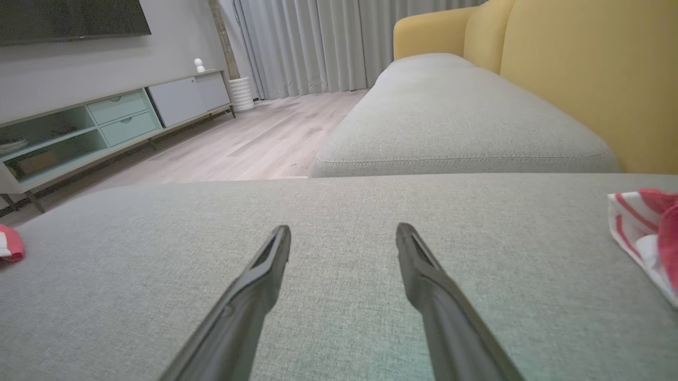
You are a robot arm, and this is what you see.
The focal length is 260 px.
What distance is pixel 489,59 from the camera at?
4 ft.

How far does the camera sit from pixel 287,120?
8 ft.

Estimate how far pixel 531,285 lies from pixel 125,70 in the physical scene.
9 ft.

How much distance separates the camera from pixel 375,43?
10 ft.

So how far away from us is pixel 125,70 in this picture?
7 ft.

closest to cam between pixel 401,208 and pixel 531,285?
Pixel 531,285.

